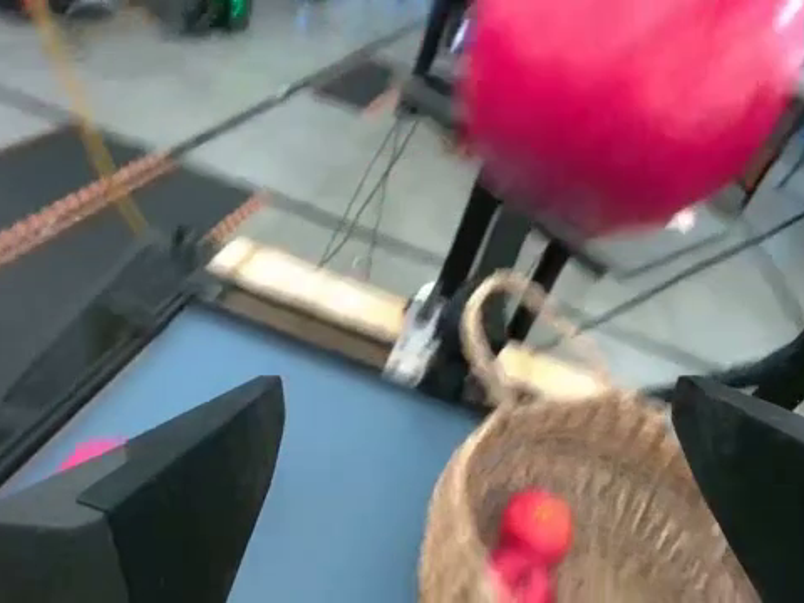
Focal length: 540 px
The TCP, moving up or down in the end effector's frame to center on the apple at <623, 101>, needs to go 57 millimetres up.
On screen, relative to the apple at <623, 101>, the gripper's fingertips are lower.
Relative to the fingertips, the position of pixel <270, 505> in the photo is lower.
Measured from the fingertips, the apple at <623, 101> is 68 millimetres away.
